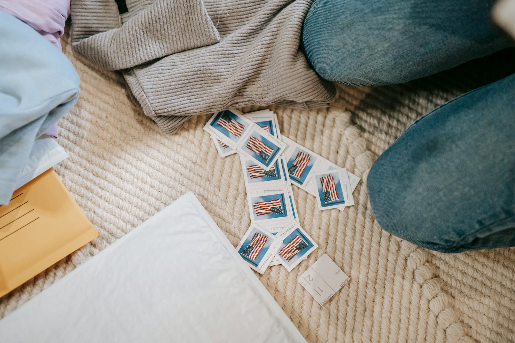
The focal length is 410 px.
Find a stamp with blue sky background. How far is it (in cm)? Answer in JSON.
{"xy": [258, 248], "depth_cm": 27.2}
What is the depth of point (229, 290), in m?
0.257
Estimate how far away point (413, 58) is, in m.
0.231
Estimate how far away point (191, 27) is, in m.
0.270
